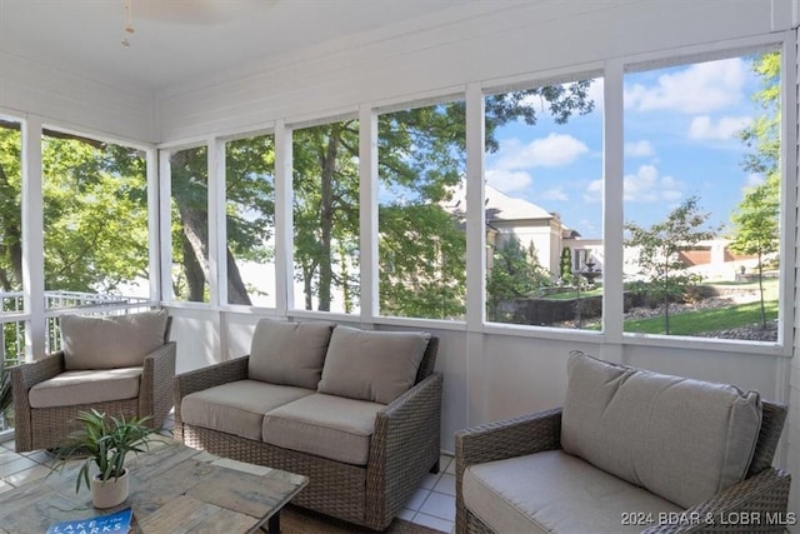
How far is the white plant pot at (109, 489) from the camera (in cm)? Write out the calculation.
Edge pixels: (127, 469), (95, 508)
True span ≈ 17.5 cm
Span in pixels = √((127 − 95)² + (508 − 469)²) = 50 px
Focal length ≈ 430 px
Distance from the camera = focal length × true span ÷ span in pixels = 430 × 17.5 ÷ 50 = 150.5 cm
